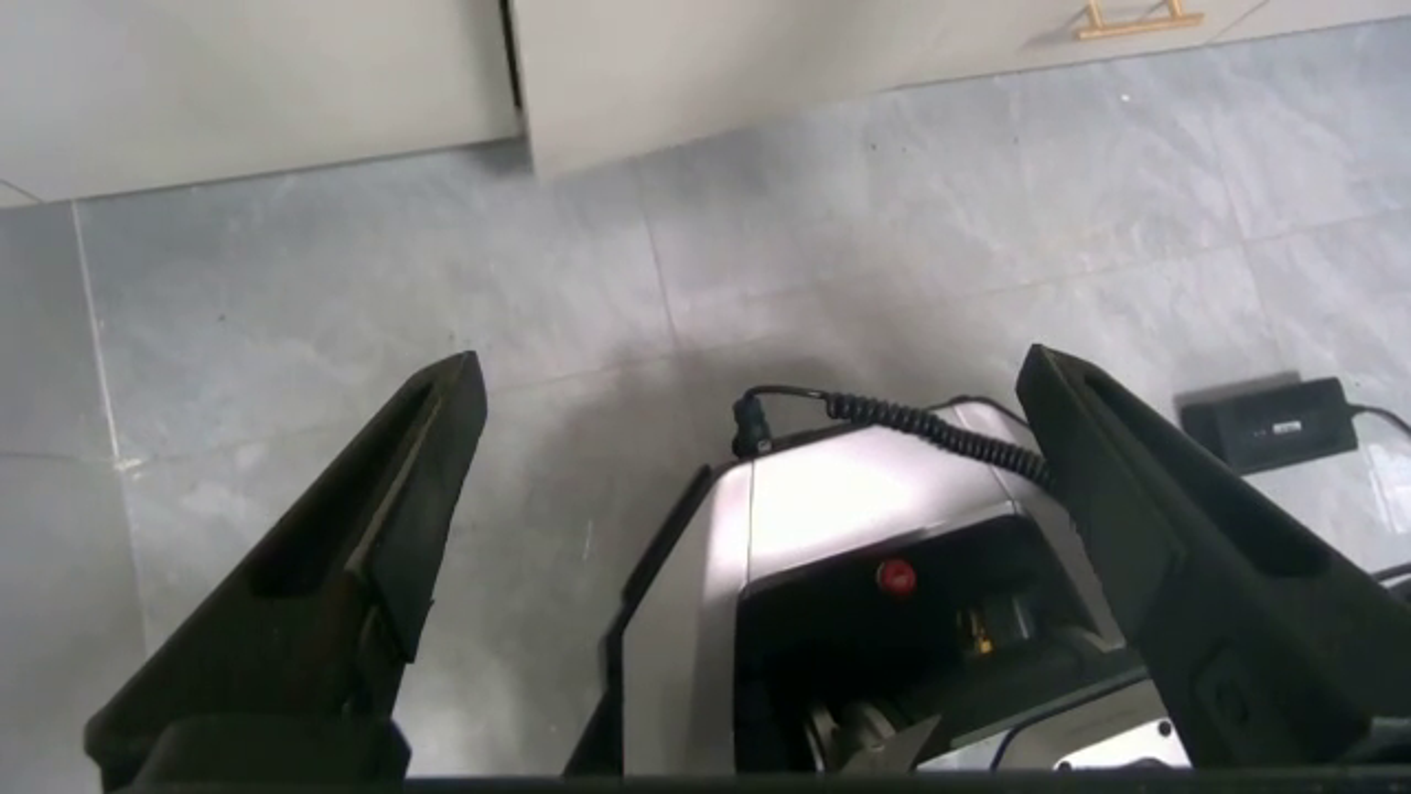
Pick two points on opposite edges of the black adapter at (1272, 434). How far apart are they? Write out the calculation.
Physical size ≈ 9.5 cm
Edges: (1265, 391), (1279, 467)
Apparent size = √((1279 - 1265)² + (467 - 391)²) = 77 px
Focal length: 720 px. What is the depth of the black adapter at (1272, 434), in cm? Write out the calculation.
Distance = focal length × physical size / apparent size = 720 × 9.5 / 77 = 88.8 cm
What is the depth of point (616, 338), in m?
0.78
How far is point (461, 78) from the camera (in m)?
0.57
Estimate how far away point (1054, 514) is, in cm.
57.5
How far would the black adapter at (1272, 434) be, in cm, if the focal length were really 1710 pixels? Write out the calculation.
Distance = focal length × physical size / apparent size = 1710 × 9.5 / 77 = 211.0 cm
